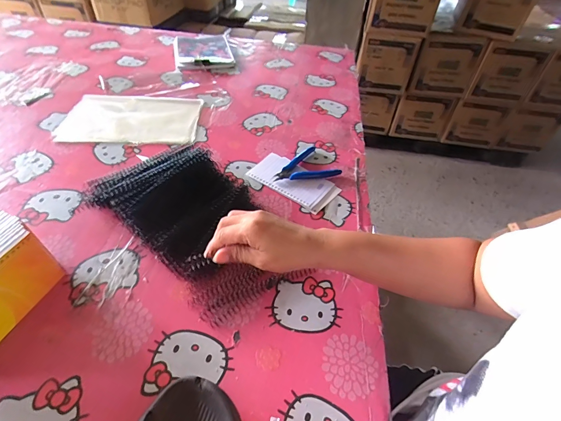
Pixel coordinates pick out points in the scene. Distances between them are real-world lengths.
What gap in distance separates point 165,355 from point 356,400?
8.25 inches

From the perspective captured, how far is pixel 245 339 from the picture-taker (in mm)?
362

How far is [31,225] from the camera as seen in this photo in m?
0.449

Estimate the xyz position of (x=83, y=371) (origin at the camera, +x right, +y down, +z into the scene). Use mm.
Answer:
(-205, 167, 327)

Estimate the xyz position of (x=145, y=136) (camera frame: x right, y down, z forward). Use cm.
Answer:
(-26.0, -14.3, 60.4)

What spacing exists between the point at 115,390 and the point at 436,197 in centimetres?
179.0

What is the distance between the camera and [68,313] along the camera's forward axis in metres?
0.368

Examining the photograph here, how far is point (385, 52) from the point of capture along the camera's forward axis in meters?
1.581

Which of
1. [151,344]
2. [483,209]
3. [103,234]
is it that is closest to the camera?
[151,344]

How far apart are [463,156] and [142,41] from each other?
1.911 m

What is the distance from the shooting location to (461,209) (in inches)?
67.04

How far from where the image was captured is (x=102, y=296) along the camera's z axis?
384 millimetres

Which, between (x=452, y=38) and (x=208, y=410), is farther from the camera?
(x=452, y=38)

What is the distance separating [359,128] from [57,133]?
59.7cm

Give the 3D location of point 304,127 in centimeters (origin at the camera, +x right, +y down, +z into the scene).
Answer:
(5.1, -17.5, 66.1)

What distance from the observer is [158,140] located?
597mm

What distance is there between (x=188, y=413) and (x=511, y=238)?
369 mm

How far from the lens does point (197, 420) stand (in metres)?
0.292

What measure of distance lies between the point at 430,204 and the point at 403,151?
1.559 ft

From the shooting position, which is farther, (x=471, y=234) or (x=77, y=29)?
(x=471, y=234)

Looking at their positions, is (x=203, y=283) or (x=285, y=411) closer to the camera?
(x=285, y=411)

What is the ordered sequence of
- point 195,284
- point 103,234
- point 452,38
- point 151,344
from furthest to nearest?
point 452,38 > point 103,234 > point 195,284 > point 151,344

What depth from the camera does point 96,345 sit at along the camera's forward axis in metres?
0.345
